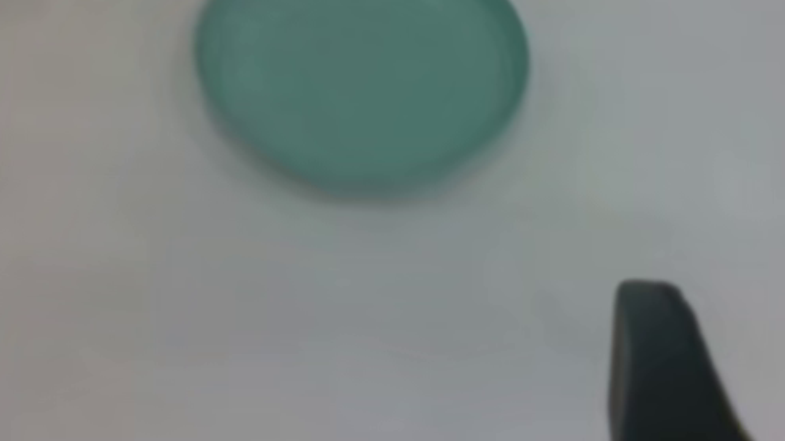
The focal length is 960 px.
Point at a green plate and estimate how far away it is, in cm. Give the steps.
Pixel: (364, 60)
Opposite edges: (196, 60), (528, 60)
Size in the image = 528 − 196 = 332 px
Physical size ≈ 20.6 cm
Distance from the camera = focal length × physical size / size in the image = 960 × 20.6 / 332 = 59.6 cm
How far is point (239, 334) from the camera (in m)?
0.491
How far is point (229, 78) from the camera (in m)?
0.587
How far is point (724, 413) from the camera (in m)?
0.092
